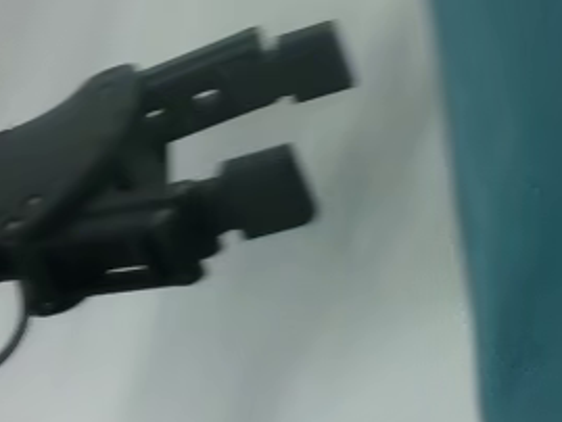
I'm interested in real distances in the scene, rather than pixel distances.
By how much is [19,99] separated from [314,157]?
1.081 ft

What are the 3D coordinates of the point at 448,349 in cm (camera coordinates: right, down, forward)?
(4.3, 3.6, 32.7)

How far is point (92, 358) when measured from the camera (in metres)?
0.515

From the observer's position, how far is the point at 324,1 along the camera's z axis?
1.446 feet

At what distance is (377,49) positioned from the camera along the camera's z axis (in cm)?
40.1

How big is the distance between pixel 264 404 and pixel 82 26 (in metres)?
0.318

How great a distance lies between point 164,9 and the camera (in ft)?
1.850

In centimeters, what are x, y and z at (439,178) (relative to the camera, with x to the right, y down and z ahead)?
(4.4, -0.9, 35.3)

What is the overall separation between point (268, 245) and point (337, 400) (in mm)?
73

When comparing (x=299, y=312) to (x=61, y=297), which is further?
(x=299, y=312)

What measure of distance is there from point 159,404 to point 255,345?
0.066 m

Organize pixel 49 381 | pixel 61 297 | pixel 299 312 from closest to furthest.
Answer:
pixel 61 297 < pixel 299 312 < pixel 49 381

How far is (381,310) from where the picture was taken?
1.161ft

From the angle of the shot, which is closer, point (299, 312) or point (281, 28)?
point (299, 312)

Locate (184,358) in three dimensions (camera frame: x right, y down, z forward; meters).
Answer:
(-0.034, 0.052, 0.445)

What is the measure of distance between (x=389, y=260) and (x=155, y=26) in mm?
245

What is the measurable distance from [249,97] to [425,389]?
0.093 metres

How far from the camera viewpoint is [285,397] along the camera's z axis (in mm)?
380

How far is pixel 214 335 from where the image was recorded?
0.432 m

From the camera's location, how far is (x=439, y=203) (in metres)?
0.349

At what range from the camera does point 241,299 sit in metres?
0.422

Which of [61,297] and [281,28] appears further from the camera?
[281,28]

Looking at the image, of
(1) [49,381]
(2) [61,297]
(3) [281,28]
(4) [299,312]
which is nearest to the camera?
(2) [61,297]
